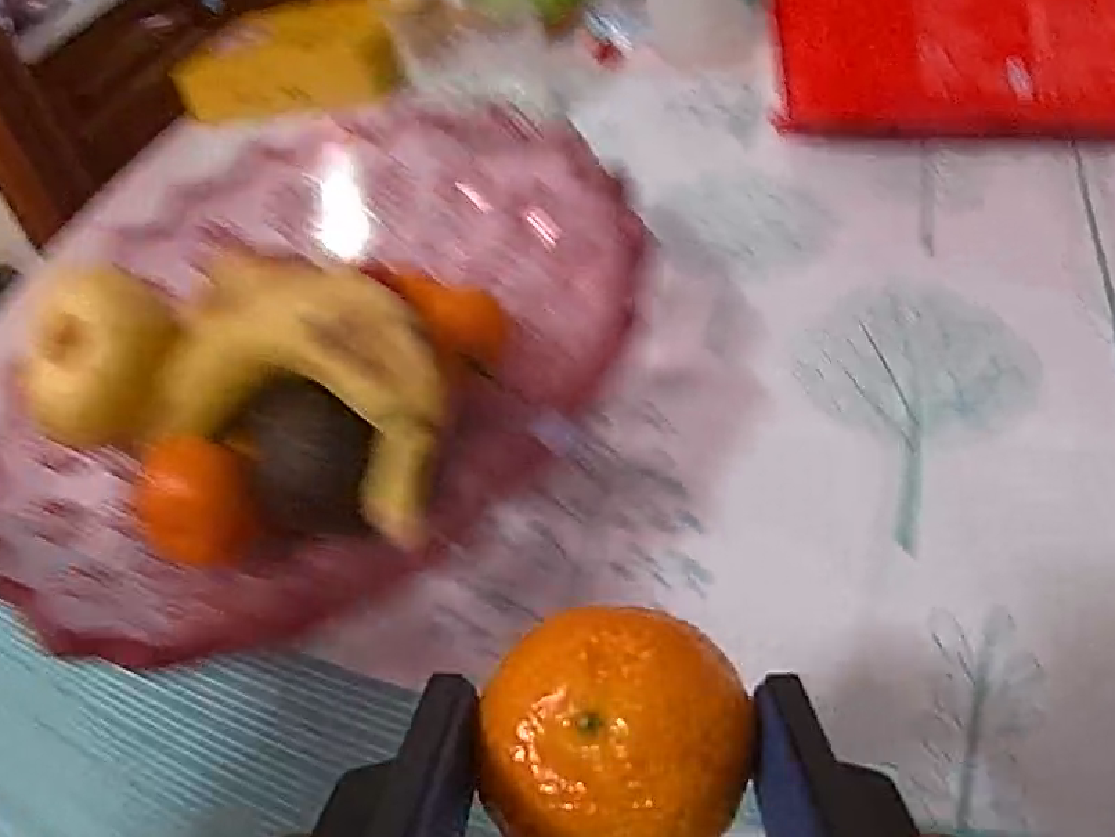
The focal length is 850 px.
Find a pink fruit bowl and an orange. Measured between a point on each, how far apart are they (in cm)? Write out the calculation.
Pink fruit bowl: at (498, 206), depth ≈ 34.0 cm
Orange: at (613, 718), depth ≈ 10.1 cm
Offset in the image plane ≈ 15.0 cm
Depth offset = 34.0 - 10.1 = 23.9 cm
Distance = √(offset in the image plane² + depth offset²) = √(15.0² + 23.9²) = 28.2 cm
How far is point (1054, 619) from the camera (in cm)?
23.8
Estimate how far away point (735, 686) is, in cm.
11.3
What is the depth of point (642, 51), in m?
0.50
